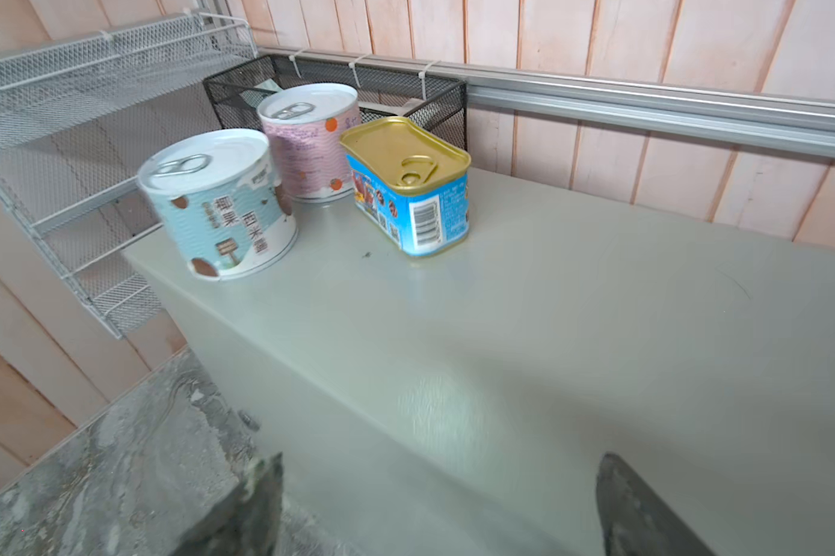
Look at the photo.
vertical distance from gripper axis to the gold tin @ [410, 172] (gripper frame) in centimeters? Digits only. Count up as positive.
1.9
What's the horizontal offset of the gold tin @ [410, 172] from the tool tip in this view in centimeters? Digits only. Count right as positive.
-1.2
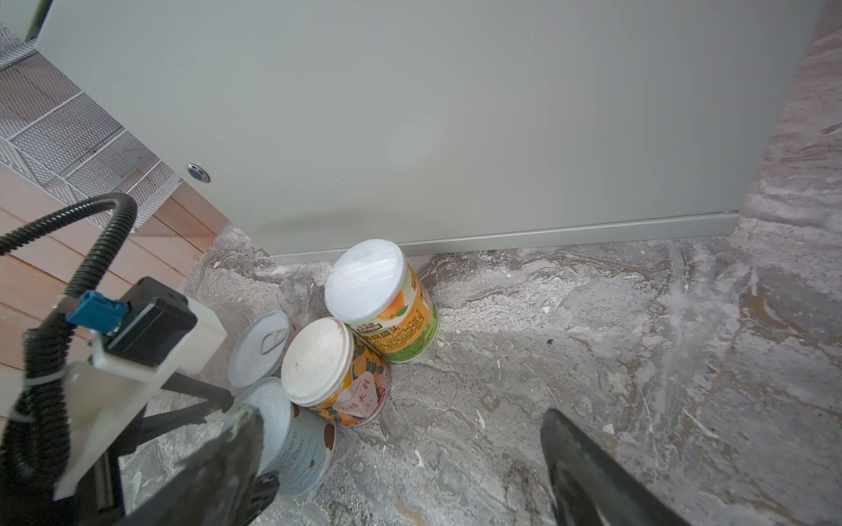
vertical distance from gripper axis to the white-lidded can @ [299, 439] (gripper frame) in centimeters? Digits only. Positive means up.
-13.2
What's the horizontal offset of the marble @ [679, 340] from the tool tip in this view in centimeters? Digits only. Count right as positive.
18.7
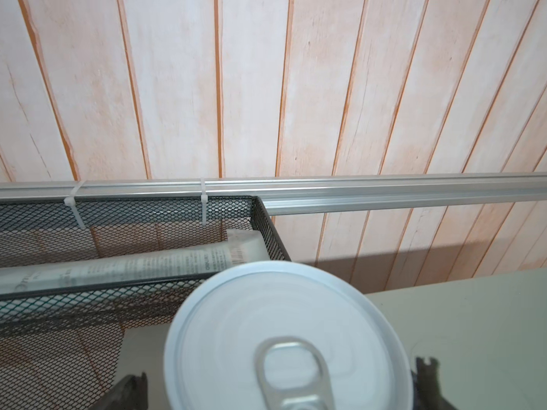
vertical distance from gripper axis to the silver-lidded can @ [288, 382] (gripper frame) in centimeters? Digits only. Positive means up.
1.9
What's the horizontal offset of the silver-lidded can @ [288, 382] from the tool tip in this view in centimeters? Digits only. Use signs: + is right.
0.7
